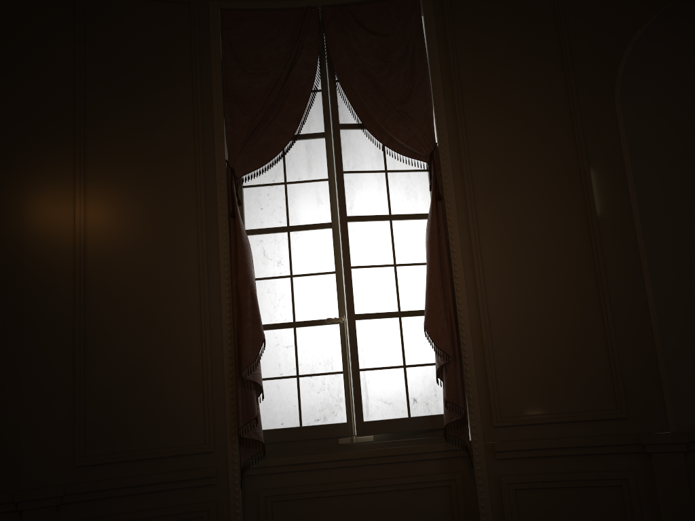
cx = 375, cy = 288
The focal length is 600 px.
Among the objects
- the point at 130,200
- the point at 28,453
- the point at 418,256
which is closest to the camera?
the point at 28,453

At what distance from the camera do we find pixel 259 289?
3803mm

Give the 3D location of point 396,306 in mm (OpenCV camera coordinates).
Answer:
(132, 111, 3715)

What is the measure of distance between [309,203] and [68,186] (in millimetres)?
1396

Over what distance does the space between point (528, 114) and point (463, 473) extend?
2.17 m

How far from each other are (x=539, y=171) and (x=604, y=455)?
1.60 m

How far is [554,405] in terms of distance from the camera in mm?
3275

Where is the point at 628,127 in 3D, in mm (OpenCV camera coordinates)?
(1415, -902, 3367)

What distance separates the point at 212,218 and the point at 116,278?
0.64 meters

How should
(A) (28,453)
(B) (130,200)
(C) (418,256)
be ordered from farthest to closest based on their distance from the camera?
(C) (418,256), (B) (130,200), (A) (28,453)

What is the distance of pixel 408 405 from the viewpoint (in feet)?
11.8

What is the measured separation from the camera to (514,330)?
11.2ft

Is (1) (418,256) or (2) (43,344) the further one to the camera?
(1) (418,256)

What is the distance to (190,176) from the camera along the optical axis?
3.61 metres

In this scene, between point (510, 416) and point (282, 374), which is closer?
point (510, 416)

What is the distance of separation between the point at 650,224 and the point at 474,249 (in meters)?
0.97

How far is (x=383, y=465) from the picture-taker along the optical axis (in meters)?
3.61

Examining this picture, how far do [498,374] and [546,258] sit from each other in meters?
0.71

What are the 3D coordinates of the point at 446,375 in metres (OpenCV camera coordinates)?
(0.40, 0.49, 3.40)

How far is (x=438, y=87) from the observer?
374 centimetres

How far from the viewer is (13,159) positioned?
3262 mm

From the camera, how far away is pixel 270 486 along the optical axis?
3590mm

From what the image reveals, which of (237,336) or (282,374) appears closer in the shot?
(237,336)
